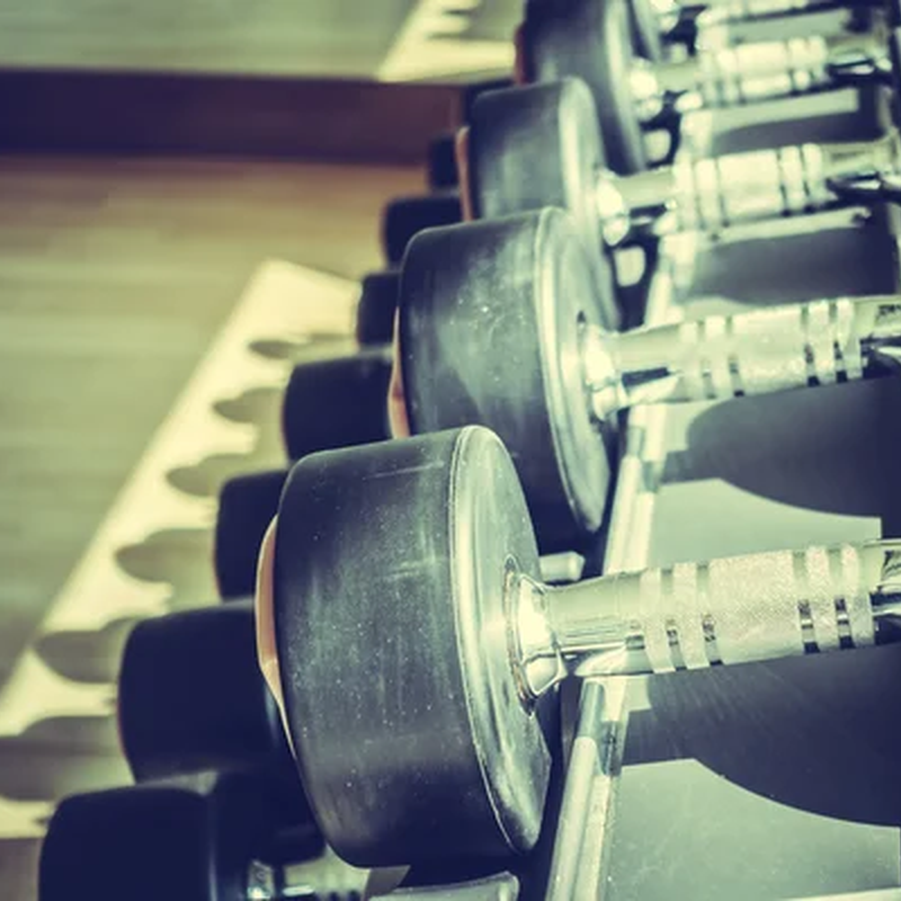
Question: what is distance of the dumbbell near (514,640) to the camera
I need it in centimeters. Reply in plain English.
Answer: The distance between the lens and the dumbbell near (514,640) is 64.3 cm.

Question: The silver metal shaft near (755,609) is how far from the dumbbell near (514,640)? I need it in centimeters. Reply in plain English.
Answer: In the real scene, the dumbbell near (514,640) and the silver metal shaft near (755,609) are separated by 7.0 cm, point to point.

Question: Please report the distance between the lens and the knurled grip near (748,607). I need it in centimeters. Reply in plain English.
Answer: The knurled grip near (748,607) sits 64.0 cm from the camera.

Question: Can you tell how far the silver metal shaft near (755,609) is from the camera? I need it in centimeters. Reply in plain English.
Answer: The depth at the silver metal shaft near (755,609) is 64.0 cm.

